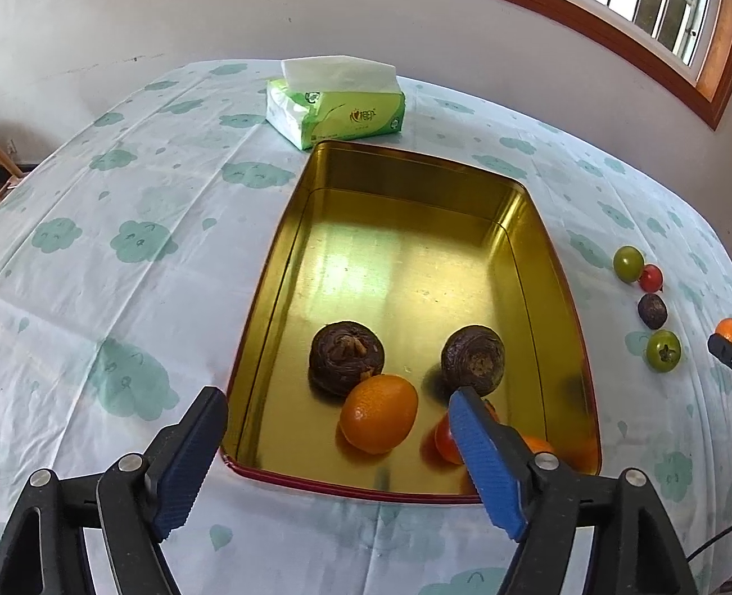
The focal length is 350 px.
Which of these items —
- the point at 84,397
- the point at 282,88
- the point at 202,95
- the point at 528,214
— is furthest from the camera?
the point at 202,95

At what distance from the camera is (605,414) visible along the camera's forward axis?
196 mm

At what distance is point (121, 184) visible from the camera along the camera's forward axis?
26.4 centimetres

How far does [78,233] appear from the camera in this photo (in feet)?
0.718

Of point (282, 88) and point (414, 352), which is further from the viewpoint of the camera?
point (282, 88)

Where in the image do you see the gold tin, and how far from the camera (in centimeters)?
[538,256], 22.9 centimeters

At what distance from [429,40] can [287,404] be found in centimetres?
82.0

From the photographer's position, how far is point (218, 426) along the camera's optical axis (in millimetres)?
93

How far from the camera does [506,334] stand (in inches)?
8.85

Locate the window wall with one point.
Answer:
[61, 18]

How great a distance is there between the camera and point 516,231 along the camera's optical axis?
27.1 cm

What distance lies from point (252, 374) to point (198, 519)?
81mm

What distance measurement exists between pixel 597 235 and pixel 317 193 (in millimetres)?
314

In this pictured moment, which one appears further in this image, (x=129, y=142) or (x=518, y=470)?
(x=129, y=142)

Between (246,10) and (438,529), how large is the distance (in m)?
1.007

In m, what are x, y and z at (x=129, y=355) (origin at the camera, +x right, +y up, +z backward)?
(-0.140, -0.035, -0.170)

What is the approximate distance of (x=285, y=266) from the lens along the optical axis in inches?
8.59

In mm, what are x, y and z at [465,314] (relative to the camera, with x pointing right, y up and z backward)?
(68, -12, -229)

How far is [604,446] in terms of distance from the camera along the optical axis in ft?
0.593
